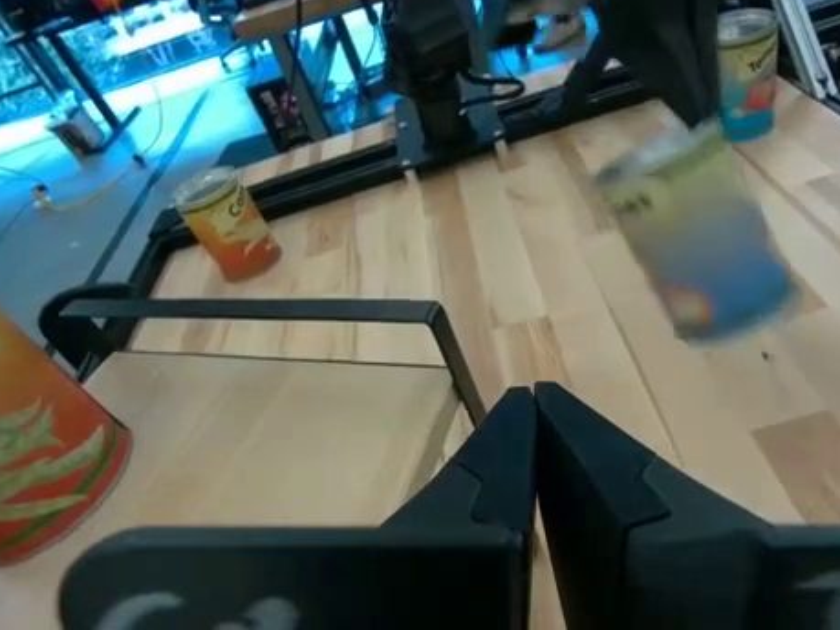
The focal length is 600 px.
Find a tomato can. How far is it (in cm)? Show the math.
Location: (215, 202)
Endpoints: (199, 175), (255, 274)
Size in the image = sqrt((255 - 199)**2 + (274 - 175)**2) = 114 px
Real size ~ 11.1 cm
Depth = focal length * real size / size in the image = 600 * 11.1 / 114 = 58.4 cm
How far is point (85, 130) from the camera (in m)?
3.906
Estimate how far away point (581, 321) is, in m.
0.441
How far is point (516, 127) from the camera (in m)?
0.682
